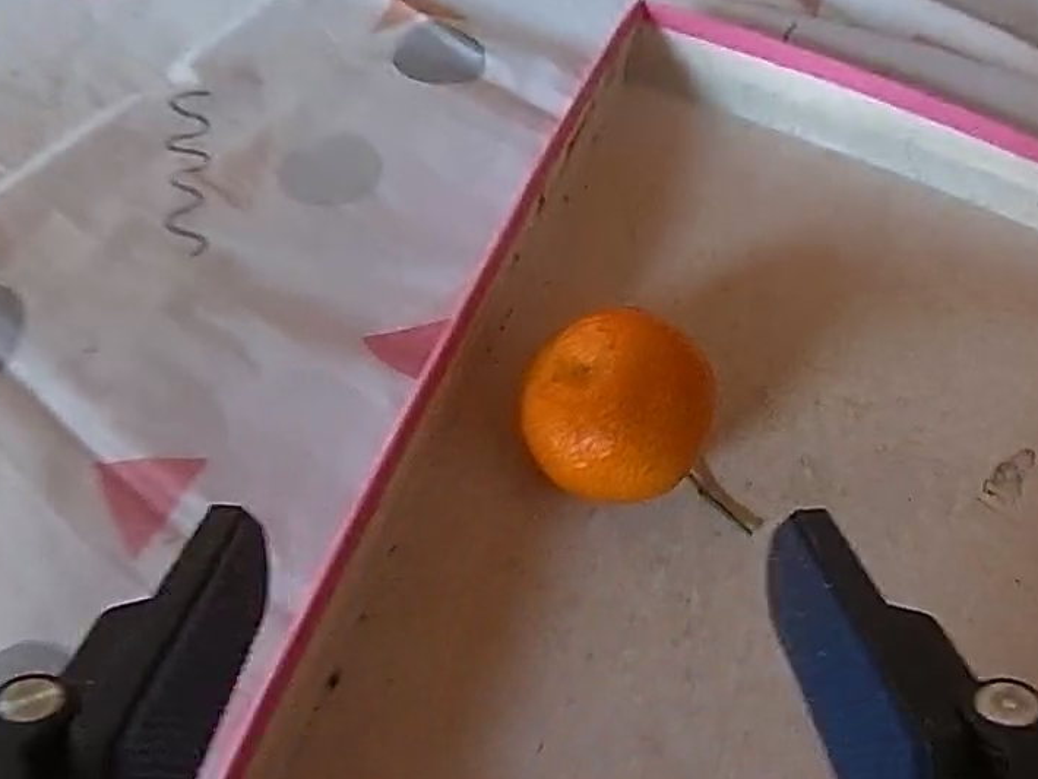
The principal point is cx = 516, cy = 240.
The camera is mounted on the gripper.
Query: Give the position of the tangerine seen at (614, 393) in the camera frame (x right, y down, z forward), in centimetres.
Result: (1.9, 2.2, 17.2)
